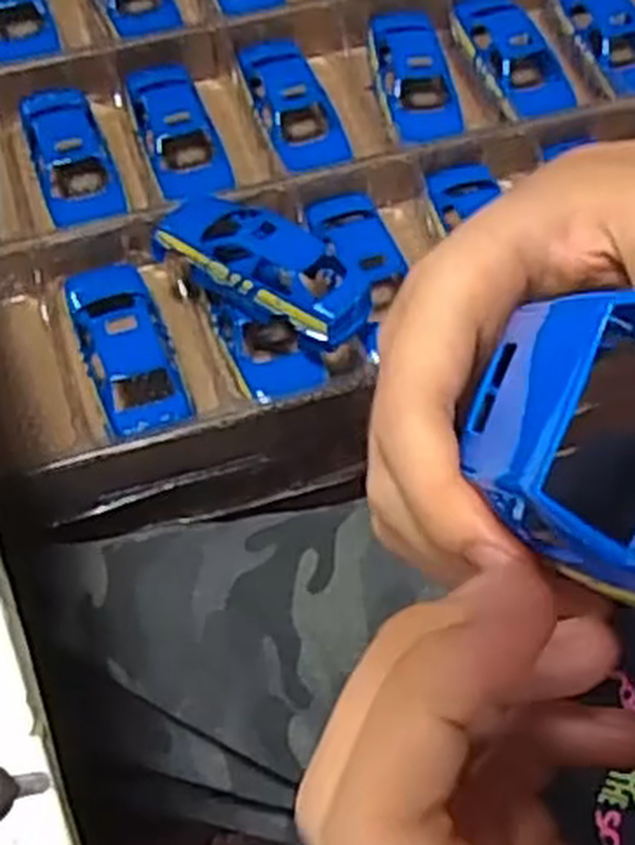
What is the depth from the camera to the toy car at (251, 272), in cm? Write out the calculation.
Edge pixels: (165, 215), (370, 318)
Physical size parallel to the image plane ~ 13.1 cm
Apparent size = sqrt((370 - 165)**2 + (318 - 215)**2) = 229 px
Focal length ~ 1020 px
Distance = focal length * physical size / apparent size = 1020 * 13.1 / 229 = 58.3 cm
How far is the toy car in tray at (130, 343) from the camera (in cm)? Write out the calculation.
Edge pixels: (97, 269), (156, 435)
Physical size parallel to the image plane ~ 10.0 cm
Apparent size = sqrt((156 - 97)**2 + (435 - 269)**2) = 176 px
Distance = focal length * physical size / apparent size = 1020 * 10.0 / 176 = 58.0 cm
